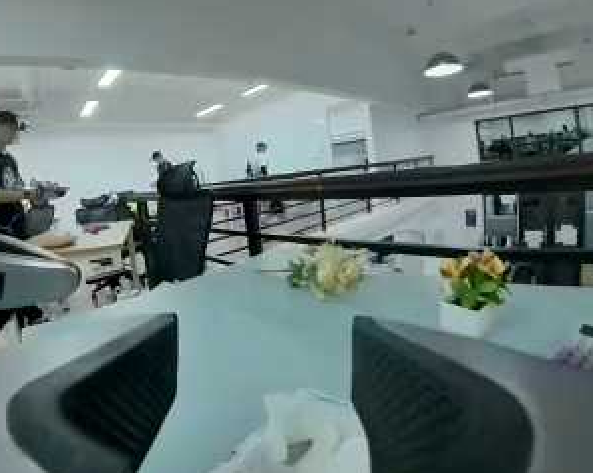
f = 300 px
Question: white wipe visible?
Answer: yes

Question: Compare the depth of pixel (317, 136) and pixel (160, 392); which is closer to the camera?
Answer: pixel (160, 392)

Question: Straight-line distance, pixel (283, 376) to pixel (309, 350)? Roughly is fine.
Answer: 7cm

